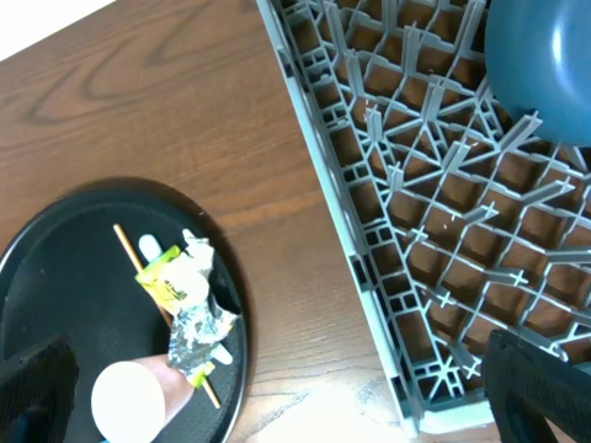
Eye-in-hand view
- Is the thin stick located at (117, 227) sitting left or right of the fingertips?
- Left.
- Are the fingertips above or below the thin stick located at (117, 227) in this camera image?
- Below.
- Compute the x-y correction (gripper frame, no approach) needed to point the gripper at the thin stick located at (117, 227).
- Left 7.7 in, down 5.3 in.
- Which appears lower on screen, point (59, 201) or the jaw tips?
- The jaw tips.
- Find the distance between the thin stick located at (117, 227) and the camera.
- 18.8 in.
